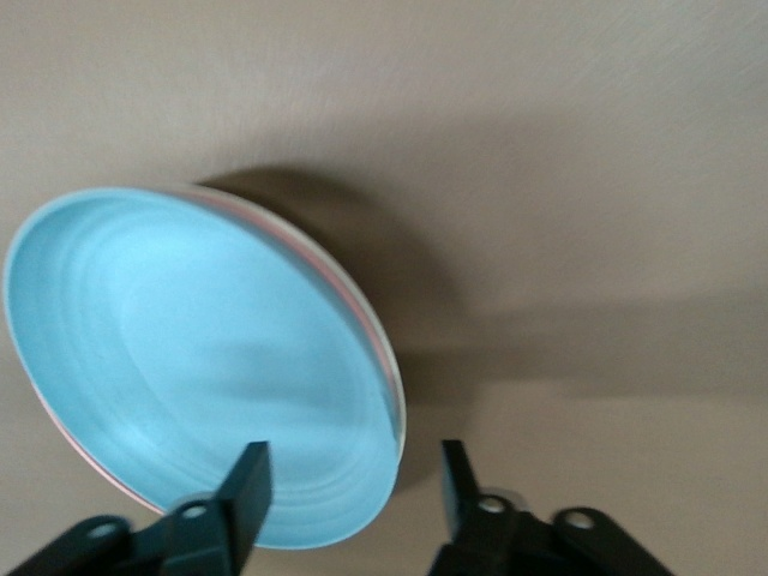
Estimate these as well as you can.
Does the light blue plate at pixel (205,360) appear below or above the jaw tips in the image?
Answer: Above
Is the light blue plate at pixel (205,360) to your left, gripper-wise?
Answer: Yes
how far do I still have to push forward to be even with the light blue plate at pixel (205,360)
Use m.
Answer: About 0.064 meters
